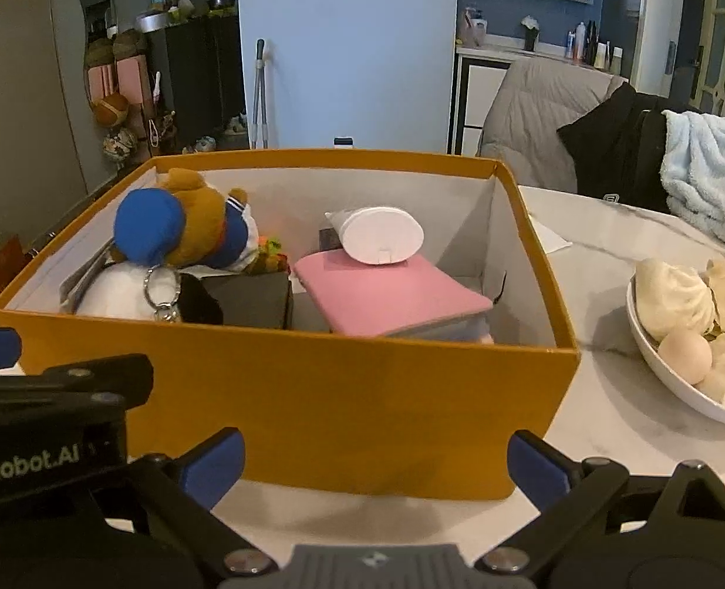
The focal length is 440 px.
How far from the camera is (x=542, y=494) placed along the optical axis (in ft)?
0.313

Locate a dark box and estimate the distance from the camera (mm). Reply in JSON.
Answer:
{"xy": [256, 297], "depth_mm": 312}

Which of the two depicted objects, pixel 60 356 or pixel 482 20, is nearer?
pixel 60 356

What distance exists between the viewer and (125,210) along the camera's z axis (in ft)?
0.769

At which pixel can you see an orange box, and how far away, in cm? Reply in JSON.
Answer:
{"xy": [291, 403], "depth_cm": 17.8}

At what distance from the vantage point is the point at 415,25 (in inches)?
60.32

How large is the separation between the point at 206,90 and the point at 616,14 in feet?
8.313

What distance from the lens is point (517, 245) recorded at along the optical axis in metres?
0.259

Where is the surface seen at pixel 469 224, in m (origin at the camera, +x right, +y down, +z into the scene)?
(0.085, -0.058, 0.347)

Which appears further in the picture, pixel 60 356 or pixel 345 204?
pixel 345 204

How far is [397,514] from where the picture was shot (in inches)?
8.62

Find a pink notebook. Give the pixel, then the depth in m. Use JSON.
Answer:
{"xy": [385, 292], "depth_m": 0.210}

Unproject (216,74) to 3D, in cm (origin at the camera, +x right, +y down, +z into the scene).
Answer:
(-103.1, -156.7, 272.4)

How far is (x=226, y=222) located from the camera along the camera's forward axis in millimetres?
295

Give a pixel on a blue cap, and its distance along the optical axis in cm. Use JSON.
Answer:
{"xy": [179, 221], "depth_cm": 24.2}

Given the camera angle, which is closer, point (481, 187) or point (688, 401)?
point (688, 401)

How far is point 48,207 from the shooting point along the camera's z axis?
195.0cm

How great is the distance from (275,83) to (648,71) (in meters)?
1.629

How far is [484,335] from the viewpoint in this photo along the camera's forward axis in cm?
19.4

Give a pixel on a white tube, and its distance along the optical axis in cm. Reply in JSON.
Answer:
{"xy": [380, 236], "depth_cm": 22.9}

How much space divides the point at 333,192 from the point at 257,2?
1.731 metres

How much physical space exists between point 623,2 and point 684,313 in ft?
6.847

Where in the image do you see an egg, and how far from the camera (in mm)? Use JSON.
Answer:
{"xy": [684, 356], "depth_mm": 247}
